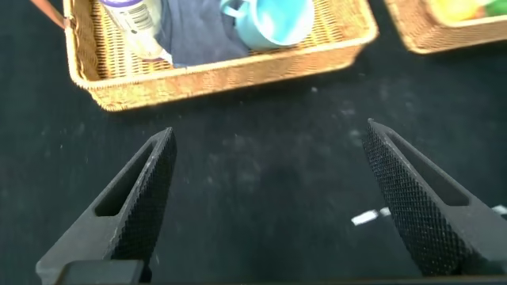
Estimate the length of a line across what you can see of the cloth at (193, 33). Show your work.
Real size ≈ 9.7 cm
Edge pixels: (162, 33), (236, 33)
Apparent size = 236 − 162 = 74 px
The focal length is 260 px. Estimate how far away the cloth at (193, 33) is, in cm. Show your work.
Depth = focal length × real size ÷ apparent size = 260 × 9.7 ÷ 74 = 34.1 cm
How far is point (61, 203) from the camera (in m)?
0.312
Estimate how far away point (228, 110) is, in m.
0.373
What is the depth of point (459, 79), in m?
0.433
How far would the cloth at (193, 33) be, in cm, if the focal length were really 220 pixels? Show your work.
Depth = focal length × real size ÷ apparent size = 220 × 9.7 ÷ 74 = 28.8 cm
